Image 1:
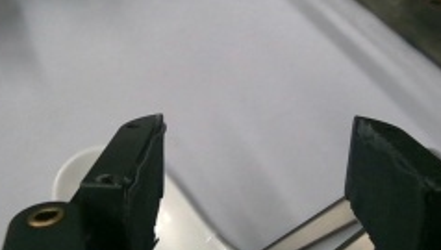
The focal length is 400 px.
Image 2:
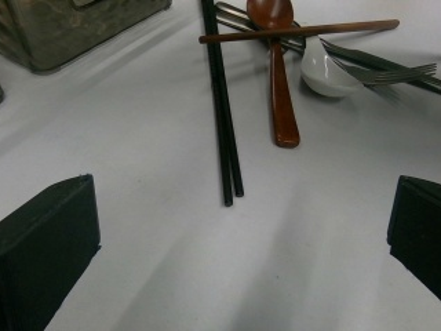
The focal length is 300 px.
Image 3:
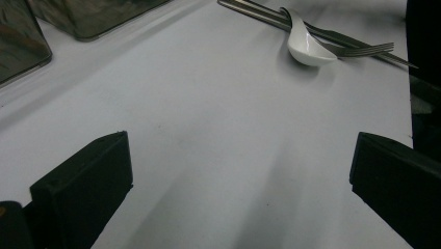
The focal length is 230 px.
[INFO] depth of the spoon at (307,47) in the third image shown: 21.8 cm
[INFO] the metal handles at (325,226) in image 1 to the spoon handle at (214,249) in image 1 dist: 4.4 cm
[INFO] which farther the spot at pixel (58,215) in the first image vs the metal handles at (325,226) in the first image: The metal handles at (325,226) in the first image
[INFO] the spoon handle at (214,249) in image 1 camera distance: 14.9 cm
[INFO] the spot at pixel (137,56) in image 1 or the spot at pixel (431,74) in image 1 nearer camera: The spot at pixel (431,74) in image 1
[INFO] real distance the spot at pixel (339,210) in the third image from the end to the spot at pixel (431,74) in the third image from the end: 8.4 cm
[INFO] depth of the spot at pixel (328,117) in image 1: 18.7 cm
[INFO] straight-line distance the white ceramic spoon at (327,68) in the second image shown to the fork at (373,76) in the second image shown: 4.4 cm
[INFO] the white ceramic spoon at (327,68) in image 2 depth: 22.8 cm
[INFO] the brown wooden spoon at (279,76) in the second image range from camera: 21.3 cm
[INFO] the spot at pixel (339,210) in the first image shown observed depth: 16.1 cm
